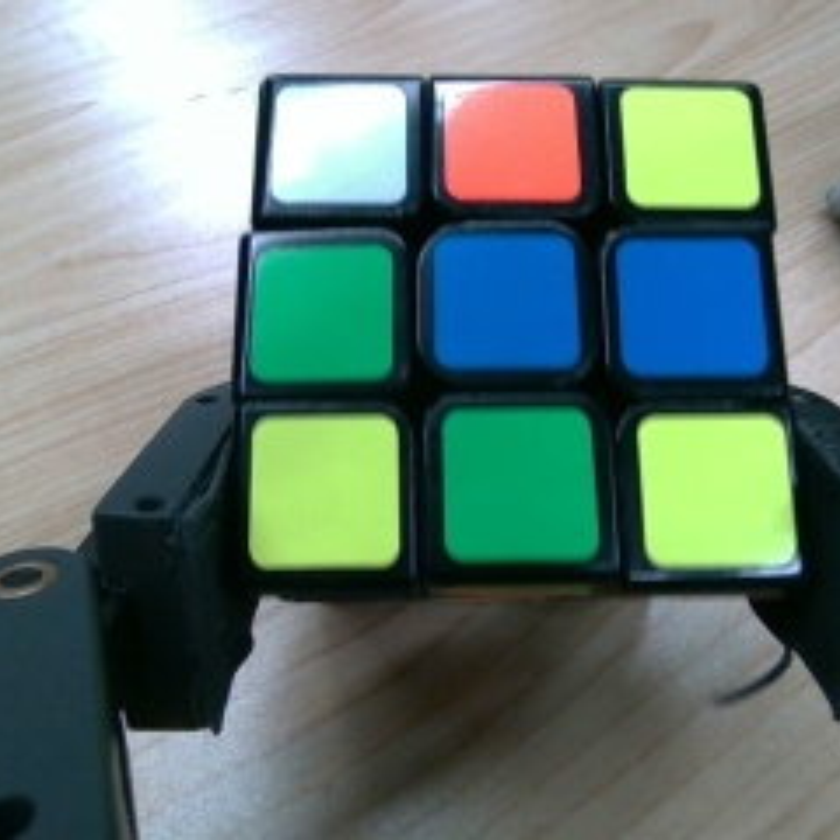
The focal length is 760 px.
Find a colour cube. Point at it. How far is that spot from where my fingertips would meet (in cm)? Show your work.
Where the fingertips would meet: pixel (483, 470), depth ≈ 11.4 cm
Colour cube: pixel (516, 425), depth ≈ 8.2 cm
Forward = object depth - fingertip depth = 8.2 - 11.4 = -3.2 cm
Right of the fingertips ≈ 0.1 cm
Down from the fingertips ≈ -0.7 cm
Distance = sqrt(forward^2 + right^2 + down^2) = sqrt((-3.2)^2 + 0.1^2 + (-0.7)^2) = 3.3 cm
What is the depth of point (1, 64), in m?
0.22
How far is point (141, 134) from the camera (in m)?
0.20
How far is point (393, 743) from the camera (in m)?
0.11
